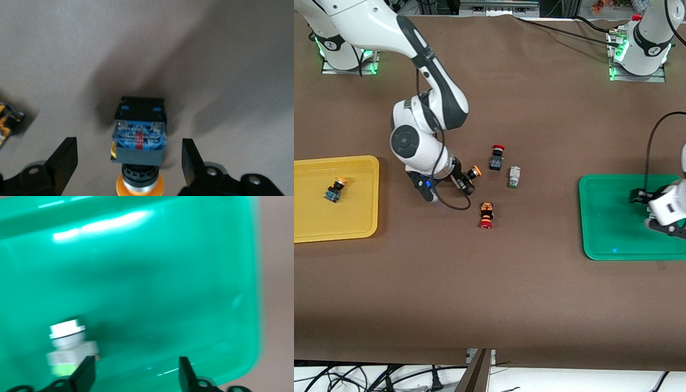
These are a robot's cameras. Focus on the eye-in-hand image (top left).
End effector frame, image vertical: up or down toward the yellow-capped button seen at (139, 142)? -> Nudge it up.
